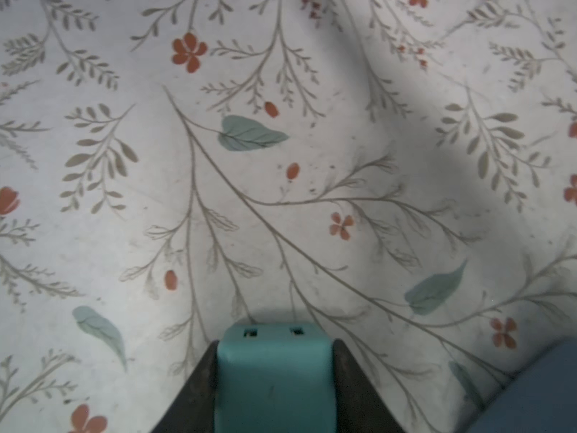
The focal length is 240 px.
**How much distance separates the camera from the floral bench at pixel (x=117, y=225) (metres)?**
0.105 m

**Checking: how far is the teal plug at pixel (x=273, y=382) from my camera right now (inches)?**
3.1 in

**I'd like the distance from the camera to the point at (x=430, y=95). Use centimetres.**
13.0 cm

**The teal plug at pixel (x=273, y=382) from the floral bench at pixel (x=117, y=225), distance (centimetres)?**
8.9 cm

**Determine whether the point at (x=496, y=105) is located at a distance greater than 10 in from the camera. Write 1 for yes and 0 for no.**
0

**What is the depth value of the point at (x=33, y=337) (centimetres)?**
9.5 cm

